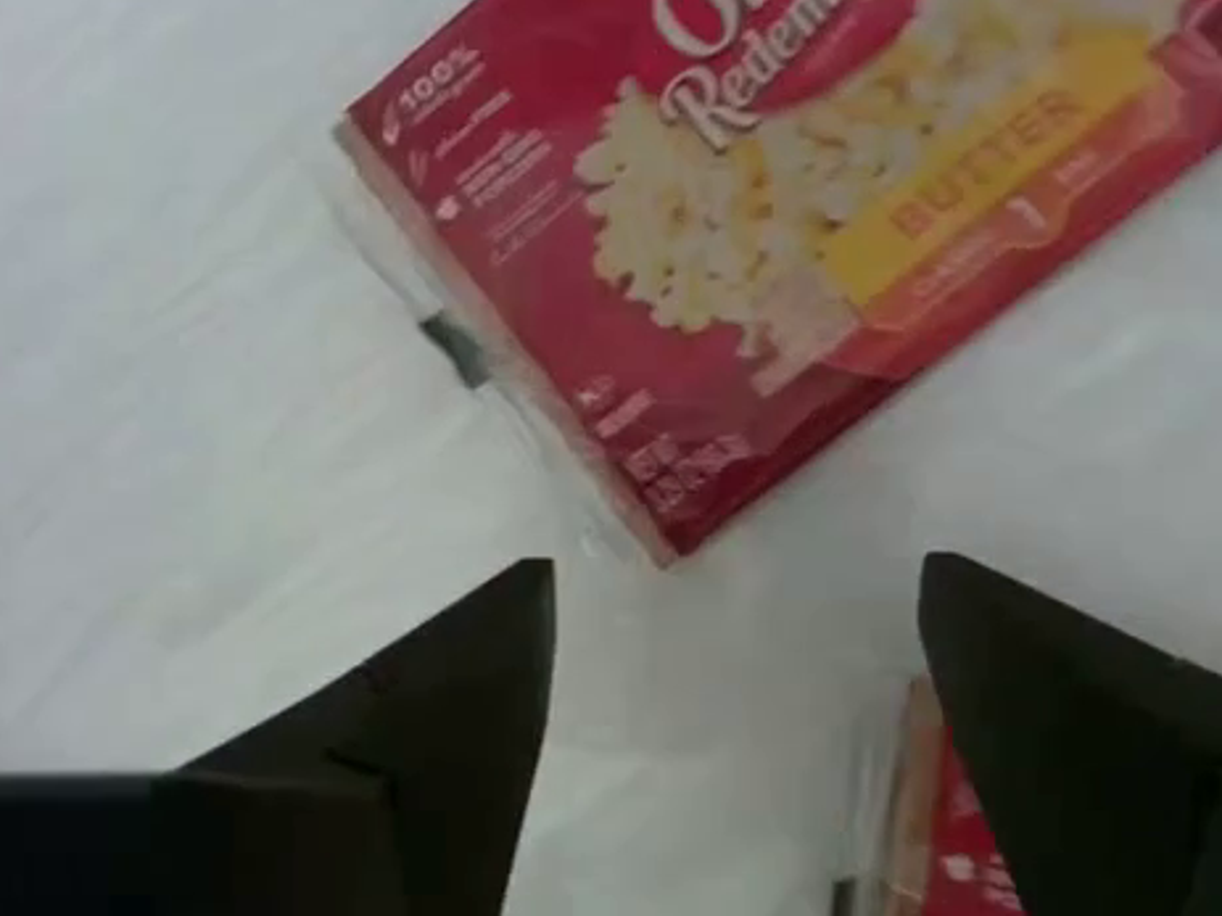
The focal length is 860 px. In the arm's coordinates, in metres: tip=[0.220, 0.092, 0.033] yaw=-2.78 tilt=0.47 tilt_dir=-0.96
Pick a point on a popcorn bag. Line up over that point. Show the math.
Popcorn bag: at (729, 172)
Spot straight below the gripper: (754, 582)
Error right in the image ~ -0.002 m
Error up in the image ~ 0.070 m
Image right, in the arm's axes = (cos(yaw), sin(yaw)) = (cos(-2.78), sin(-2.78)) = (-0.935, -0.354)
Image up, in the arm's axes = (-sin(yaw), cos(yaw)) = (0.354, -0.935)
Move = error right * image right + error up * image up = -0.002 * (-0.935, -0.354) + 0.070 * (0.354, -0.935) = (0.027, -0.065) m
Goal = tip + move = (0.220, 0.092) + (0.027, -0.065) = (0.247, 0.027) m
Length of the move = sqrt(0.027**2 + (-0.065)**2) = 0.070 m
Lined up before moving (within 0.02 m)? 0.070 >= 0.02, so no
